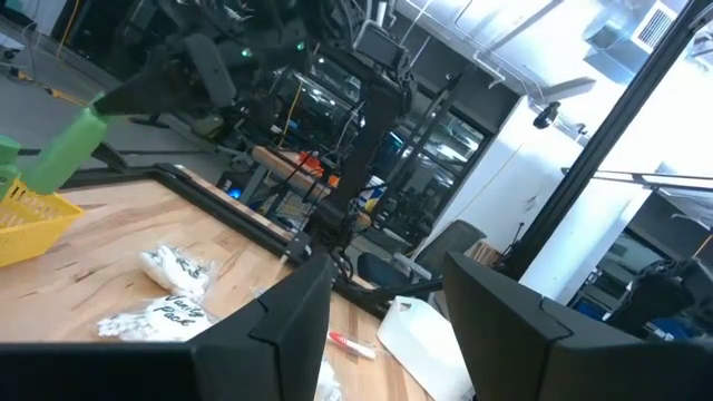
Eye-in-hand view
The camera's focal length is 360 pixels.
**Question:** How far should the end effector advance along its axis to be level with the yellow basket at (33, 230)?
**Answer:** About 19.4 cm along the axis.

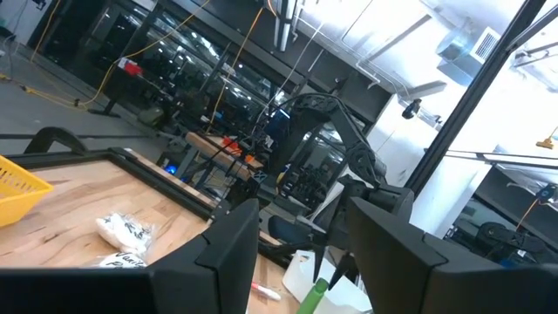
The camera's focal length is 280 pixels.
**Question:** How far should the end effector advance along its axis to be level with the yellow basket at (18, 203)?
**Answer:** About 19.5 cm along the axis.

